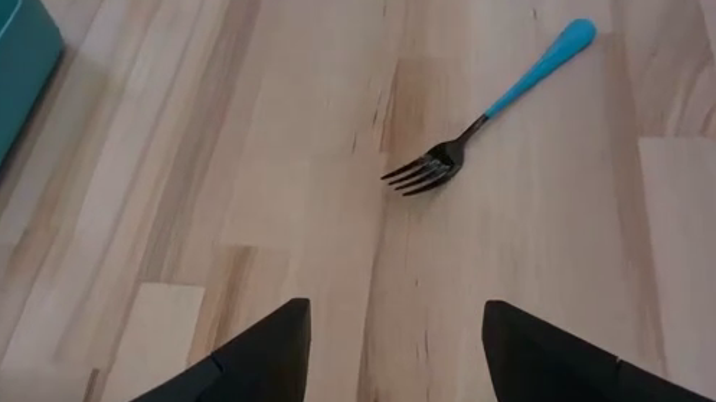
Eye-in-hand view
Is it accurate to tell a viewer of this photo that the light blue handle located at column 578, row 36 sits on the right side of the fork located at column 431, row 170? -> yes
To carry the fork located at column 431, row 170 over to the light blue handle located at column 578, row 36, should the arm head toward the left side of the frame? -> no
